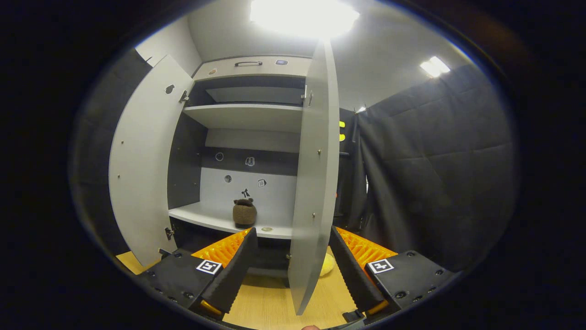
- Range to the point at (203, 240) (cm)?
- 50.6 centimeters from the camera.
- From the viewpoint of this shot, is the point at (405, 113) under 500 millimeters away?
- Nope.
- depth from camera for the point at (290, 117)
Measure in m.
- That's 0.538 meters.
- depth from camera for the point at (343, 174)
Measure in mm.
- I'd estimate 1199 millimeters.
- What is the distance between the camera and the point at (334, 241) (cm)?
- Roughly 12.7 centimeters from the viewpoint.
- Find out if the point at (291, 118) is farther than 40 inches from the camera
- Nope.
